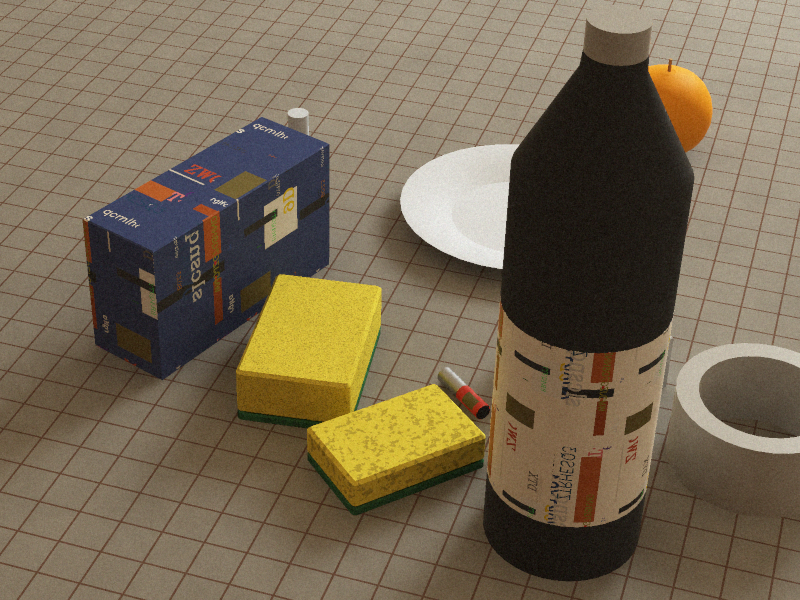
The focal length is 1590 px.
Operator: how far away is the battery at pixel (463, 393) from the camera in this shot
Robot: 0.980 m
Operator: What is the distance between the battery at pixel (463, 393) and the bottle at pixel (586, 311), measured point to point?
Robot: 0.231 m
Operator: From the camera, how far is the box at pixel (206, 244)?
Robot: 0.981 m
Operator: depth check: the spot at pixel (696, 91) vs the spot at pixel (270, 295), which is farther
Robot: the spot at pixel (696, 91)
Operator: Give me the range from the camera to the spot at pixel (106, 294).
Robot: 0.990 m
